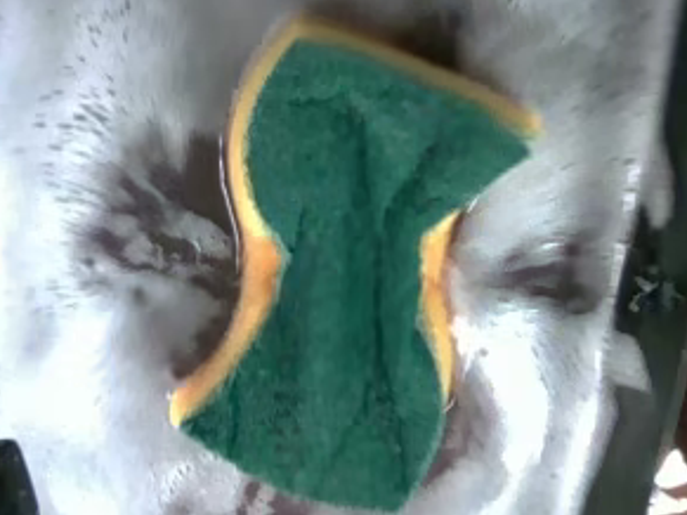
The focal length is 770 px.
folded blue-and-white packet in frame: Nope.
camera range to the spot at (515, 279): 218 mm.
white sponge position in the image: Not found.
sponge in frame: Yep.
